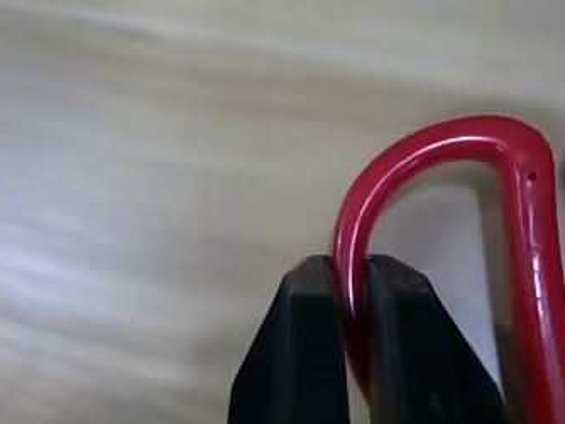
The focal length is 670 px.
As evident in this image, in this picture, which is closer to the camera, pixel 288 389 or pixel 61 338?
pixel 288 389

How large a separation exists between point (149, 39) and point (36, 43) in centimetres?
3.0

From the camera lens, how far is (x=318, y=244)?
14.1 cm

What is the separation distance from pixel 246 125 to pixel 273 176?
1.4 centimetres

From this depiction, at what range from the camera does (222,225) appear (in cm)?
14.7

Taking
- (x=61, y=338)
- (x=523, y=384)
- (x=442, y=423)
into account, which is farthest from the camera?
(x=61, y=338)

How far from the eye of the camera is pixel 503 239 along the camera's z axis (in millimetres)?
135

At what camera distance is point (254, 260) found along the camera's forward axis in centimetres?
14.3

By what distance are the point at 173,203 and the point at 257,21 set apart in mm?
48

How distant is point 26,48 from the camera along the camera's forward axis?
0.171 meters

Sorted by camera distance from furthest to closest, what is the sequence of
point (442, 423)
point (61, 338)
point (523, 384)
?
point (61, 338)
point (523, 384)
point (442, 423)

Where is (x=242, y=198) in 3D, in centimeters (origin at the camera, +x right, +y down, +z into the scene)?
(-0.9, -0.3, 14.8)

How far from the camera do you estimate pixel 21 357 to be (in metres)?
0.146

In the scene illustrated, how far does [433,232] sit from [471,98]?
3.1 cm

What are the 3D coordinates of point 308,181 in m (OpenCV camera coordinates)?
(0.006, -0.007, 0.146)

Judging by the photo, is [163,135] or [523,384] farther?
[163,135]

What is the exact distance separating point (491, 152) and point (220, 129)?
0.062 meters

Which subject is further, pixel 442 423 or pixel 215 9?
pixel 215 9

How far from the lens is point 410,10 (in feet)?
0.503

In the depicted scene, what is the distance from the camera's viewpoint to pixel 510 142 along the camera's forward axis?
12.0 cm

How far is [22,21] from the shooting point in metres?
0.174

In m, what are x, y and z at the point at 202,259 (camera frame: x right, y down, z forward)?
(-0.017, 0.010, 0.145)
